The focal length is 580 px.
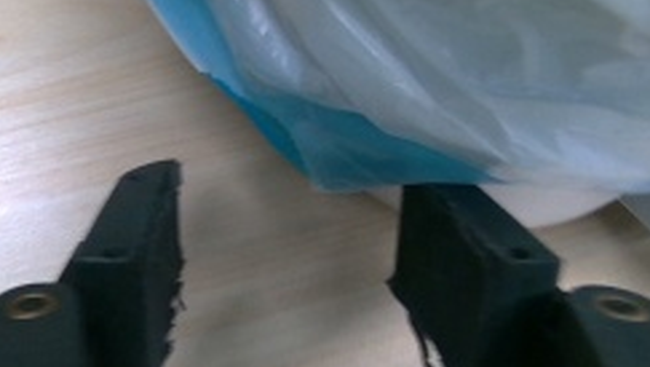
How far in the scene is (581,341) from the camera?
0.228 feet

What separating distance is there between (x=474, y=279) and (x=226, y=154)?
79 millimetres

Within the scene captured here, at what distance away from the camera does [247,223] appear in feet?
0.445

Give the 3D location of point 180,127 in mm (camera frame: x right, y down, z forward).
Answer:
(-37, -14, 144)

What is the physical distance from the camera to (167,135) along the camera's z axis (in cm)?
14.2

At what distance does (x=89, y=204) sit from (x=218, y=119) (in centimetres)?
3.9

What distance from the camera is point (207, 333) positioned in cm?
12.1

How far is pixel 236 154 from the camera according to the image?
144 mm

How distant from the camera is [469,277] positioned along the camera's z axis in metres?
0.082

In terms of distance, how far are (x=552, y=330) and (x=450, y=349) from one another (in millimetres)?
15

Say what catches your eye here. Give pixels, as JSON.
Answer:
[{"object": "bag", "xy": [504, 9]}]

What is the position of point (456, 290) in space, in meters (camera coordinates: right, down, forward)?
(0.018, 0.015, 0.086)

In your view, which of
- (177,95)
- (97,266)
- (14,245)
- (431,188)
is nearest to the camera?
(97,266)

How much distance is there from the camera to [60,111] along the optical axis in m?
0.137

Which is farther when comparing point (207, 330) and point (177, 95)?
point (177, 95)

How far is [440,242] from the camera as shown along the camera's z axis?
0.091 m

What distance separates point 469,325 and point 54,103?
11.0cm
